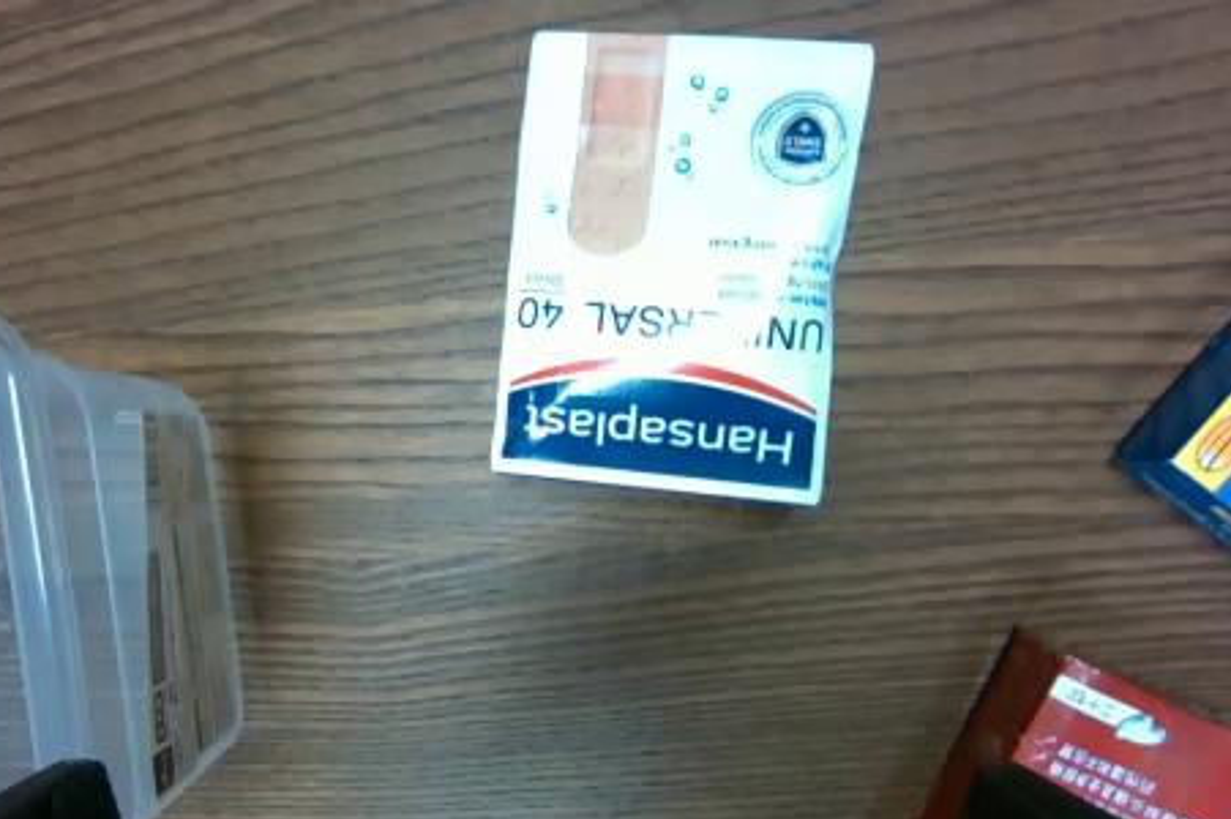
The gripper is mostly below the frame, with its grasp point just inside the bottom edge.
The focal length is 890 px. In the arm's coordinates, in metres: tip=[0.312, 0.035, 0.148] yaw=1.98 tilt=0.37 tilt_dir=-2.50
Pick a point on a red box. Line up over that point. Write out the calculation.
Red box: pixel (1166, 768)
Going straight down, the gripper lands at: (576, 572)
Gap right in the image ~ 0.142 m
Gap up in the image ~ -0.039 m
Image right, in the arm's axes = (cos(yaw), sin(yaw)) = (cos(1.98), sin(1.98)) = (-0.398, 0.917)
Image up, in the arm's axes = (-sin(yaw), cos(yaw)) = (-0.917, -0.398)
Move = gap right * image right + gap up * image up = 0.142 * (-0.398, 0.917) + (-0.039) * (-0.917, -0.398) = (-0.021, 0.146) m
Target = tip + move = (0.312, 0.035) + (-0.021, 0.146) = (0.291, 0.181) m
Distance to move = sqrt((-0.021)**2 + 0.146**2) = 0.148 m
Lined up before the move (within 0.02 m)? 0.148 >= 0.02, so no
